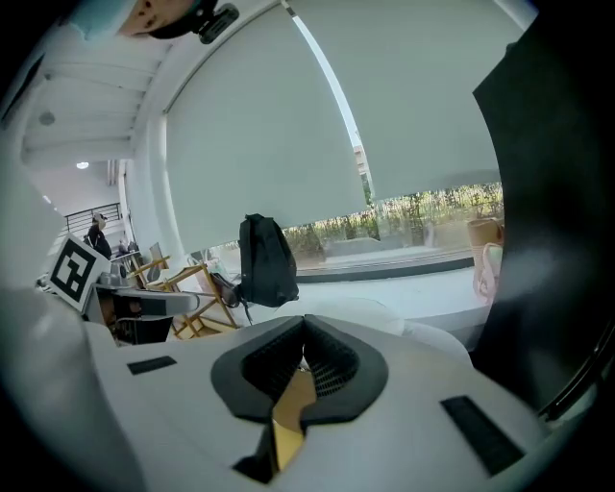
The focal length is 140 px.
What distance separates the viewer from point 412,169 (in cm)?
46.6

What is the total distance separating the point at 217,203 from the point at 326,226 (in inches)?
33.15

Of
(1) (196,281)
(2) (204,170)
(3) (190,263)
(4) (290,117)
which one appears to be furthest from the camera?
(3) (190,263)

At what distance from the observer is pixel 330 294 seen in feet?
2.335

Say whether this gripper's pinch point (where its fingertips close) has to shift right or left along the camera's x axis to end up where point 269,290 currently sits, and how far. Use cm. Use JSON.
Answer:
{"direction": "left", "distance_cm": 18.5}

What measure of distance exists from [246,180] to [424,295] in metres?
1.081

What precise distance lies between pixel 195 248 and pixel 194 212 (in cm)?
33.8

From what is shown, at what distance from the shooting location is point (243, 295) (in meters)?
0.774

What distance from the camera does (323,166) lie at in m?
0.638

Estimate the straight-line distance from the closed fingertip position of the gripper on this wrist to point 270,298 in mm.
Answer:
670

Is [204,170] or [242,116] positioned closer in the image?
[242,116]

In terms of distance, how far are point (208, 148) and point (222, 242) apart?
72.0cm

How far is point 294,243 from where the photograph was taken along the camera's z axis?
3.948 ft

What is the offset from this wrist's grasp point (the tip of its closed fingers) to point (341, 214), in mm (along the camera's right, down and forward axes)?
(174, -187, 581)

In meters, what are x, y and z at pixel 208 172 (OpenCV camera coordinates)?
(-0.730, -0.514, 0.887)

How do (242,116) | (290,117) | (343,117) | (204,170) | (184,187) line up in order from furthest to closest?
(184,187) > (204,170) > (242,116) > (290,117) > (343,117)

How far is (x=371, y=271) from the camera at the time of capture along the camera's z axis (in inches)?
28.47

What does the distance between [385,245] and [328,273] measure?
536mm

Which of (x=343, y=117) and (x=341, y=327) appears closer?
(x=341, y=327)

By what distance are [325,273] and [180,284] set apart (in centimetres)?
138.5

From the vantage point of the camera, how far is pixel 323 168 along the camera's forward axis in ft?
2.106

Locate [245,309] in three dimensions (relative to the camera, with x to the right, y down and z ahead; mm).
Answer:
(-356, 392, 758)

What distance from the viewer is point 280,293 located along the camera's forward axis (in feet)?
2.253

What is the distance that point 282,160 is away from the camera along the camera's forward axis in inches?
27.28

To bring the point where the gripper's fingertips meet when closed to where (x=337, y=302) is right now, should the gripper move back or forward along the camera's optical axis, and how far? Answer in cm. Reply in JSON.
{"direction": "forward", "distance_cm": 34.3}

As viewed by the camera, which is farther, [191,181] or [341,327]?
[191,181]

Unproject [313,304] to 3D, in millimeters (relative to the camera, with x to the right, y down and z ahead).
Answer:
(22, 213, 475)
